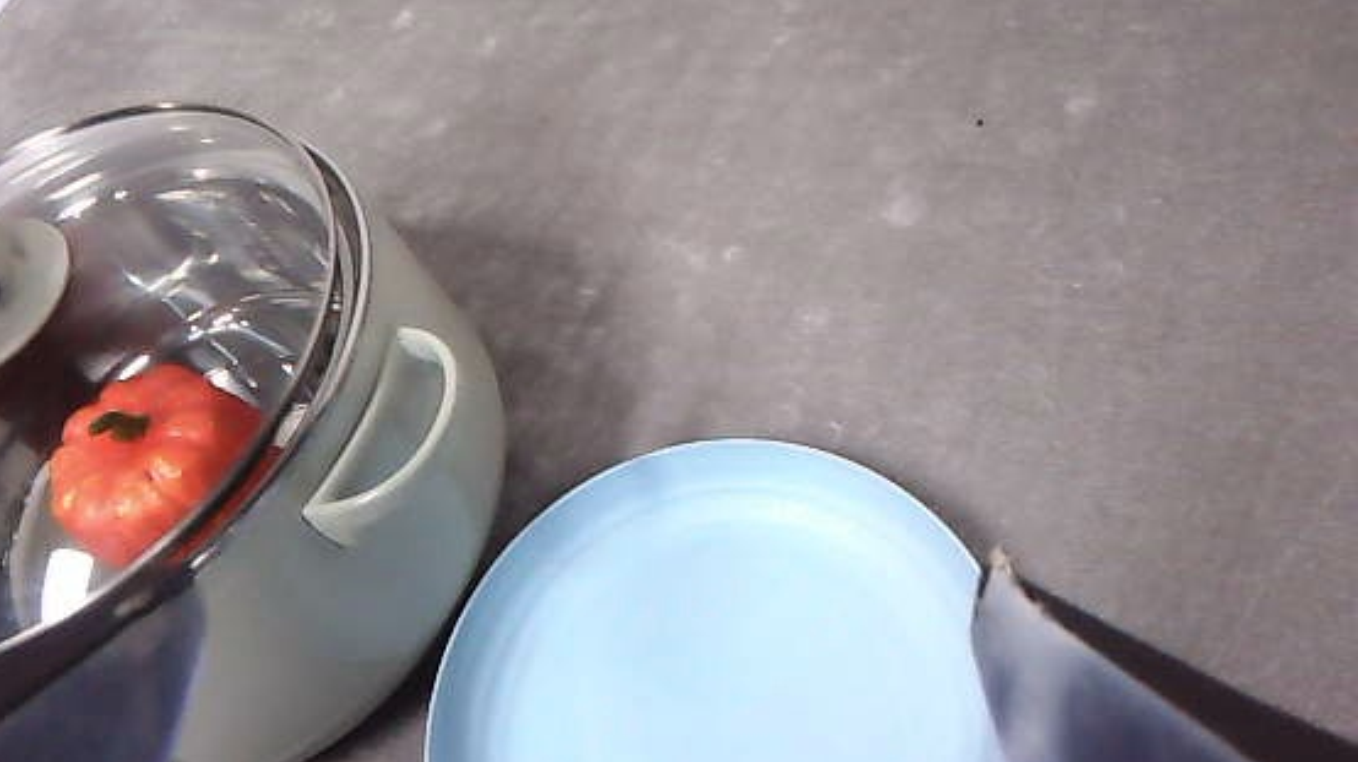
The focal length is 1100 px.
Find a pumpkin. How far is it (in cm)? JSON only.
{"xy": [155, 461], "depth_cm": 39.4}
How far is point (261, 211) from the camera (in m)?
0.449
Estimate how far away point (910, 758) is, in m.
0.352
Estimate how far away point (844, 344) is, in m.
0.451
